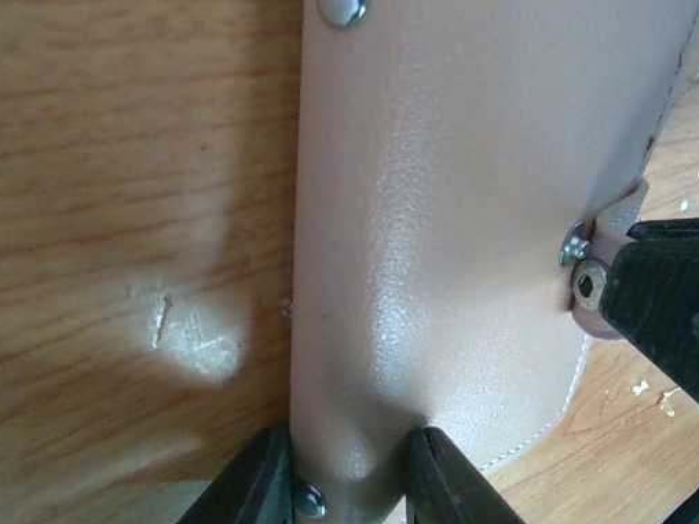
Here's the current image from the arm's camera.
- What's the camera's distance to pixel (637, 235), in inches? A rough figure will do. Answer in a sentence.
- Relative to the camera, pixel (637, 235) sits at a depth of 4in.
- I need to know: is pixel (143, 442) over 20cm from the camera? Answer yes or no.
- No
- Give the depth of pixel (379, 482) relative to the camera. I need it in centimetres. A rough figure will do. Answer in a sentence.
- Measured from the camera, pixel (379, 482) is 8cm away.
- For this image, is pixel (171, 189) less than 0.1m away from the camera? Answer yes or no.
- Yes
